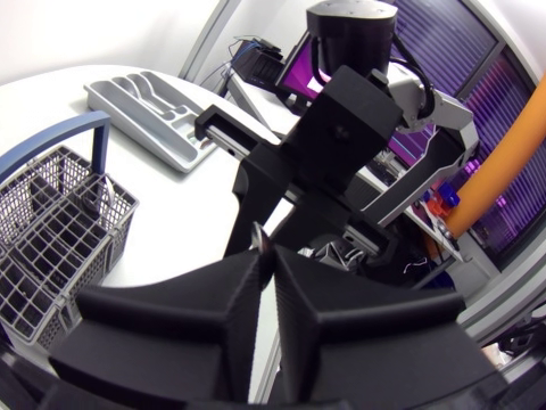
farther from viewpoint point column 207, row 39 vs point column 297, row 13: Point column 297, row 13
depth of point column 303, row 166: 16 cm
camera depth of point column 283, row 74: 118 cm
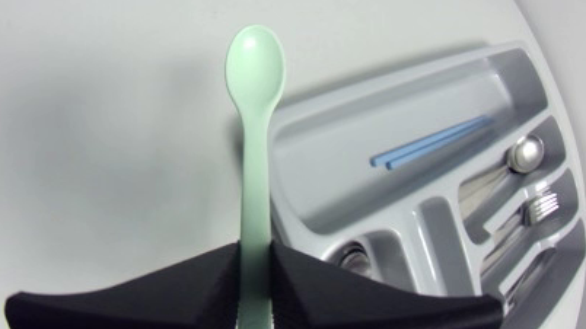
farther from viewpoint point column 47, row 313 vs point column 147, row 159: Point column 147, row 159
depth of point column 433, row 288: 24 cm
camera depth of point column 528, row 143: 32 cm
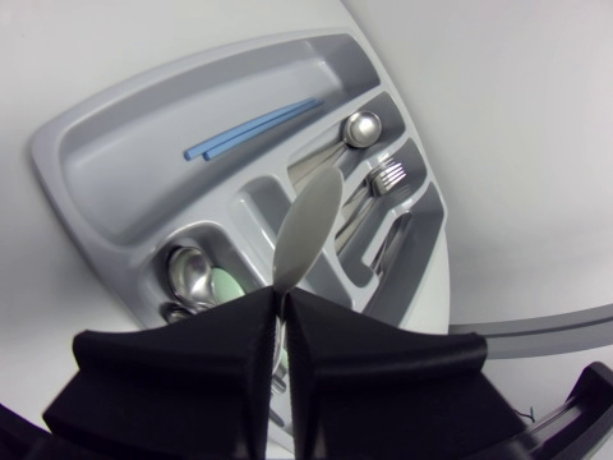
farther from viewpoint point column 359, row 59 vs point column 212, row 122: Point column 359, row 59
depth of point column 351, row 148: 33 cm
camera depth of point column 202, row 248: 17 cm
